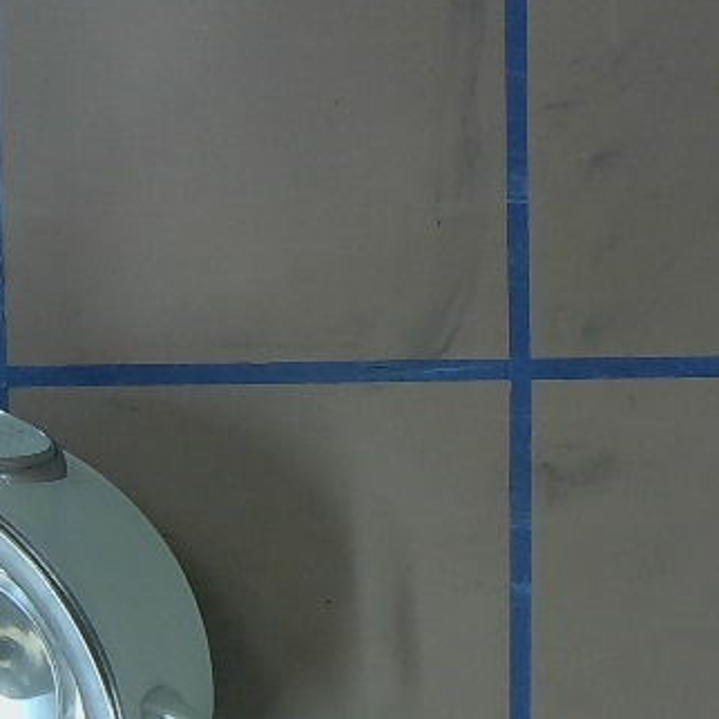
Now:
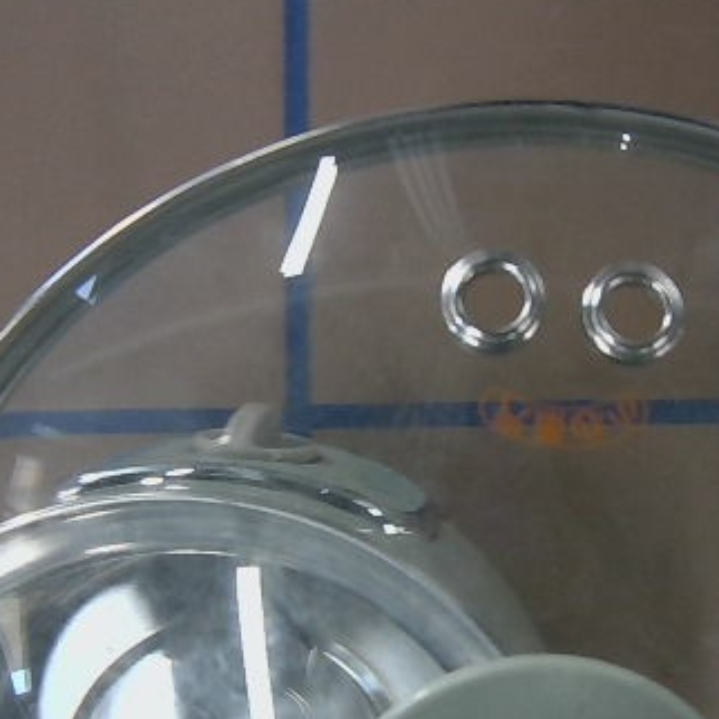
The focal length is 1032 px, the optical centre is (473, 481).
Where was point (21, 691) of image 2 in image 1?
out of view
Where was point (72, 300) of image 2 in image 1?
out of view
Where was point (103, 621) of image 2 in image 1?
out of view
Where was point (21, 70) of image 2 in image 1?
out of view
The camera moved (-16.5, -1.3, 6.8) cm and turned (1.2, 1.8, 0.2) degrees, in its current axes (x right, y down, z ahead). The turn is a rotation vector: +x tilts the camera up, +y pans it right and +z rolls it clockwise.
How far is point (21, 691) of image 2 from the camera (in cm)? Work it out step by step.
Same point in image 1: out of view, so can't triangulate
Depth by eye ≈ 21.6 cm
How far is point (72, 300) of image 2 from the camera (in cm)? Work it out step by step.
Same point in image 1: out of view, so can't triangulate
Depth by eye ≈ 18.7 cm
